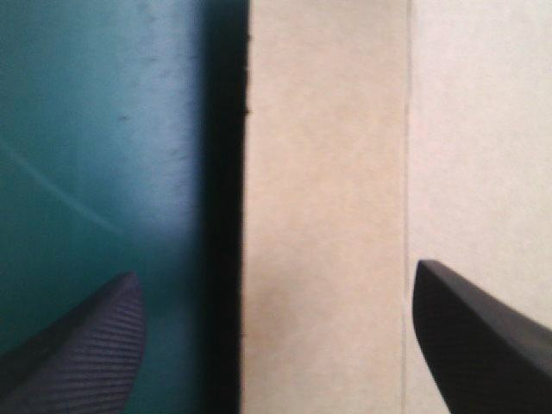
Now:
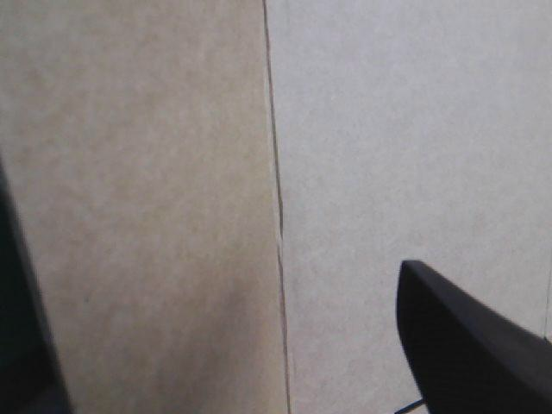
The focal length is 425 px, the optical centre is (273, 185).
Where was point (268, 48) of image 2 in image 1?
[405, 153]
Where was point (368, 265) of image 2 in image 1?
hidden
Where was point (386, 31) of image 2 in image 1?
[486, 145]
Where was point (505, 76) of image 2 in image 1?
out of view
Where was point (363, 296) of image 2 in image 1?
hidden
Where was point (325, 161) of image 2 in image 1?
[442, 239]
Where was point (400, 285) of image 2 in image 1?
on the gripper
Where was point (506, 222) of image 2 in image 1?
out of view
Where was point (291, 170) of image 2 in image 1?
[416, 243]
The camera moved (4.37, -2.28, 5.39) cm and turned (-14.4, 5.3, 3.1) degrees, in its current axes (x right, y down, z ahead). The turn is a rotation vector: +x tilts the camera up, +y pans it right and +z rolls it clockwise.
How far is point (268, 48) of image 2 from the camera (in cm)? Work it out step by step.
Same point in image 1: (405, 153)
Lens distortion: small
With the camera's turn undone = (405, 153) rotated by (14.4, -5.3, -3.1) degrees = (364, 37)
Parallax in x = 364 - 268 = 96 px
Pixels from centre = 364 - 273 = 91 px
Depth = (focal length * move right - pixels from centre * move ahead) / parallax = (425 * 4.37 - 91 * 5.39) / 96 = (1857.25 - 490.49) / 96 = 1366.76 / 96 = 14.2 cm
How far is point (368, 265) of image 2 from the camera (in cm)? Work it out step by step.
Same point in image 1: hidden, so can't triangulate
Depth by eye ≈ 19.0 cm
